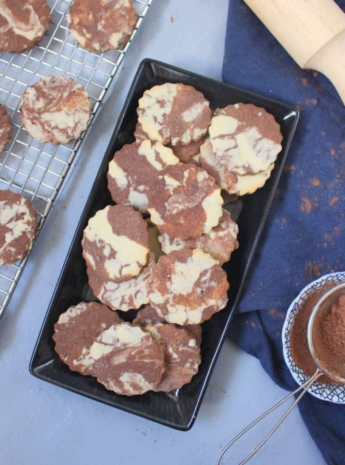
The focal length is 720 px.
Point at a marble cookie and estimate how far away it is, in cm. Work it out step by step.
Pixel: (188, 287)
Opposite edges: (150, 291), (227, 282)
Size in the image = sqrt((227 - 150)^2 + (291 - 282)^2) = 78 px
Physical size: about 6.2 cm
Distance from the camera = focal length * physical size / size in the image = 720 * 6.2 / 78 = 57.2 cm
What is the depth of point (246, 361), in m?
0.635
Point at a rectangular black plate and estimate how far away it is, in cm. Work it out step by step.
Pixel: (236, 269)
Opposite edges: (113, 405), (222, 84)
Size in the image = sqrt((222 - 113)^2 + (405 - 84)^2) = 339 px
Physical size: about 27.7 cm
Distance from the camera = focal length * physical size / size in the image = 720 * 27.7 / 339 = 58.8 cm
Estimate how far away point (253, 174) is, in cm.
58.6
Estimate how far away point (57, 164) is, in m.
0.628
